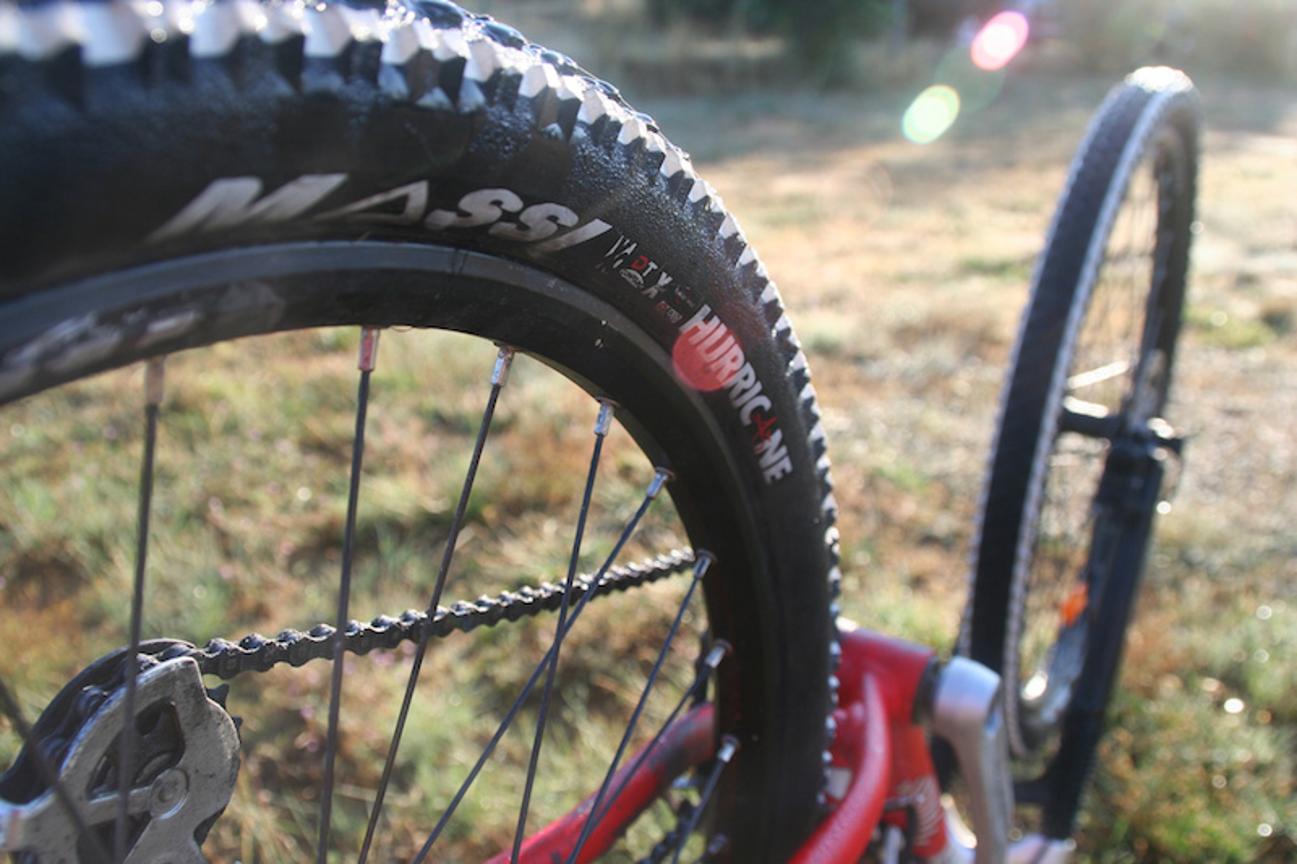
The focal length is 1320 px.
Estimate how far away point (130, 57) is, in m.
0.42
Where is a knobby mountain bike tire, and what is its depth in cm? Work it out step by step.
Position in the image: (1085, 432)
Opposite edges: (1046, 827), (1150, 68)
Span in pixels = sqrt((1150 - 1046)**2 + (827 - 68)**2) = 766 px
Real span ~ 60.2 cm
Distance from the camera = focal length * real span / span in pixels = 1320 * 60.2 / 766 = 103.7 cm
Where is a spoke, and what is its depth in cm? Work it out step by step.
Position in the image: (346, 595)
Opposite edges: (321, 863), (370, 328)
Span in pixels = sqrt((370 - 321)**2 + (863 - 328)**2) = 537 px
Real span ~ 21.6 cm
Distance from the camera = focal length * real span / span in pixels = 1320 * 21.6 / 537 = 53.1 cm
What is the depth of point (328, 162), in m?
0.45
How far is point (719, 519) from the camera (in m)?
0.65
